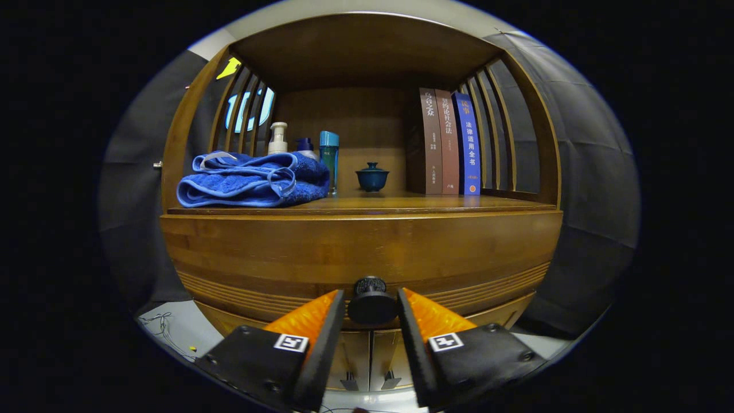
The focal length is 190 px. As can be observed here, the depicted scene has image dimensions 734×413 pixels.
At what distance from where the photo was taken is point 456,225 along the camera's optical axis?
15.1 cm

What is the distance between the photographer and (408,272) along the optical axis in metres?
0.153

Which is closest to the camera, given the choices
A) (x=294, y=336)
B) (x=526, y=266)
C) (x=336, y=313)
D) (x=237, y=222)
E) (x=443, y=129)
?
(x=294, y=336)

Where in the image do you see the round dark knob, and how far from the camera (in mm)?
(371, 303), 117 mm

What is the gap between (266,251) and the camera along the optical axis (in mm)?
138

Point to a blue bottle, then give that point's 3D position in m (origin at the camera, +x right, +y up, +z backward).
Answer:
[330,160], at (-0.081, 0.118, -0.345)

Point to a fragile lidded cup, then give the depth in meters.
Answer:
(373, 176), 0.373 meters

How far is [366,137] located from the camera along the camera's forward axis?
0.463 meters

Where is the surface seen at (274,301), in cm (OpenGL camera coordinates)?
(-9.3, -9.7, -14.5)

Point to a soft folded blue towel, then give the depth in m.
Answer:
[252,180], 0.152 m

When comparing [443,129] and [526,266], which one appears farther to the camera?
[443,129]

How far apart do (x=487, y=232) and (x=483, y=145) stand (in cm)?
28.8

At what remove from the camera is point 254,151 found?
0.364 metres

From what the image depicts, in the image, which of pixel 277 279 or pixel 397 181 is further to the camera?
pixel 397 181

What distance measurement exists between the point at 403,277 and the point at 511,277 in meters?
0.140

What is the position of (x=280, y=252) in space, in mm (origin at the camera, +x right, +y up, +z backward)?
(-76, -36, -140)

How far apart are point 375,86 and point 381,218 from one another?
522mm

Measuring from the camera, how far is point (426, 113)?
0.309 metres

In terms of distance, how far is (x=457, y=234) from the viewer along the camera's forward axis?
0.500ft

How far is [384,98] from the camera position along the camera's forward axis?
446 mm

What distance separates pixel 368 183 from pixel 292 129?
0.972 feet

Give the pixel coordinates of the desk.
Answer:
[504, 203]

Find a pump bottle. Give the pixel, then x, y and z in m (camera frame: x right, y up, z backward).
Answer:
(278, 137), at (-0.199, 0.186, -0.335)
